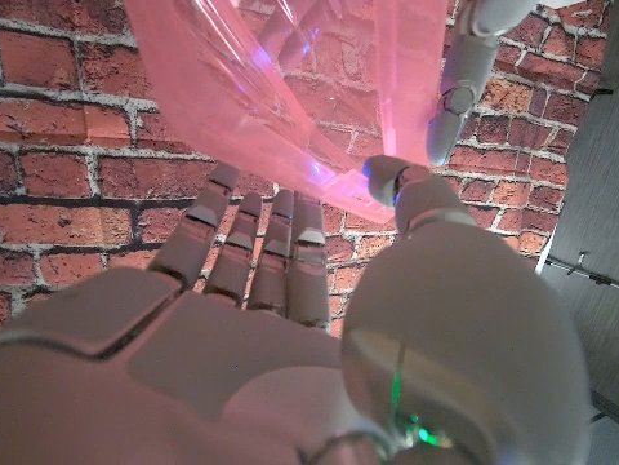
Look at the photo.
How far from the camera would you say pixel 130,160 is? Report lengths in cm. 43.0 cm
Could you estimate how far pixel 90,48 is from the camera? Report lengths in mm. 388 mm
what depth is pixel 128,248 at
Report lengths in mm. 454 mm
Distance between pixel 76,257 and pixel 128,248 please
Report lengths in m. 0.073 m
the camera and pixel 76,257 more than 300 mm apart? Yep
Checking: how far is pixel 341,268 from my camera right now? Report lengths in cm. 64.3 cm
